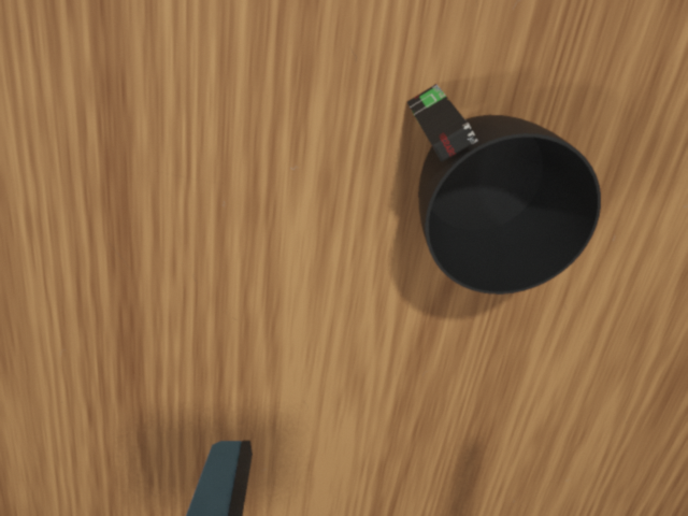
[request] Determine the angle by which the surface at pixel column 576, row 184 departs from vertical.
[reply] 6°.
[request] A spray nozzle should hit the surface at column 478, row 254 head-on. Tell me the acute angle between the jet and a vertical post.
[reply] 80°.
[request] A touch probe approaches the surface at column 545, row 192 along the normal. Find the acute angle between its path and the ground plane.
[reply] 15°.
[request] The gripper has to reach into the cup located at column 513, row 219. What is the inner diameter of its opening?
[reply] 2.4 inches.
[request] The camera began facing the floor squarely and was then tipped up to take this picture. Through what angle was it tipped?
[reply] 30°.
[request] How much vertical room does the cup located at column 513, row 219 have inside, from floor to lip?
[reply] 1.6 inches.
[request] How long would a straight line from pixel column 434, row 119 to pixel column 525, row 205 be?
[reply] 2.8 inches.
